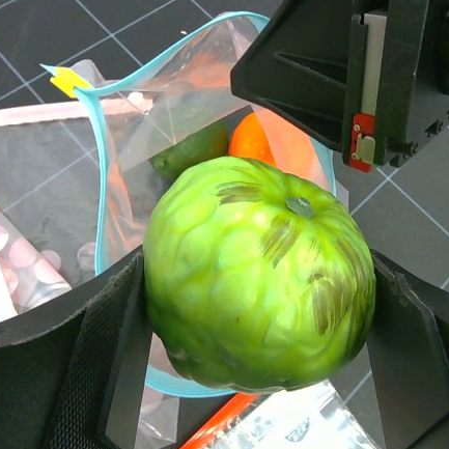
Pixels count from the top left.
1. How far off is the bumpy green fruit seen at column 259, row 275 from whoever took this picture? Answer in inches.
approx. 3.8 in
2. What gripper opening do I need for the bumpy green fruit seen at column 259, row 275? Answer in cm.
approx. 6.5 cm
